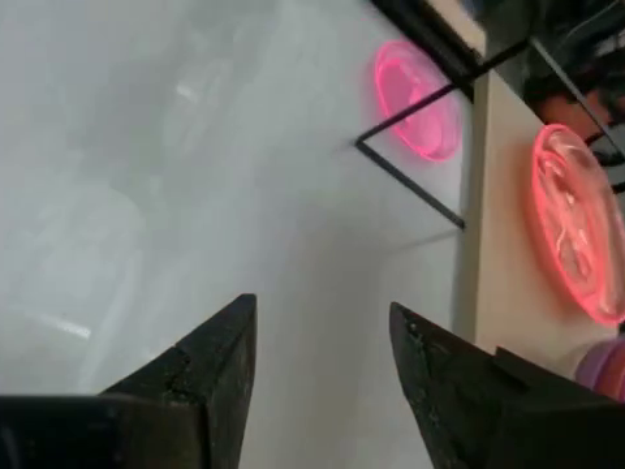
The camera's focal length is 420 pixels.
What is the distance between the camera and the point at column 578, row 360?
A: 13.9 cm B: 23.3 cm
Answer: B
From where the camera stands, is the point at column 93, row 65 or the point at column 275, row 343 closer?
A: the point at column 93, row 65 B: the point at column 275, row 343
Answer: A
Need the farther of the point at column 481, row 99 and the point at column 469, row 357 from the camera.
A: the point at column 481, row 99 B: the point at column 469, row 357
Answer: A
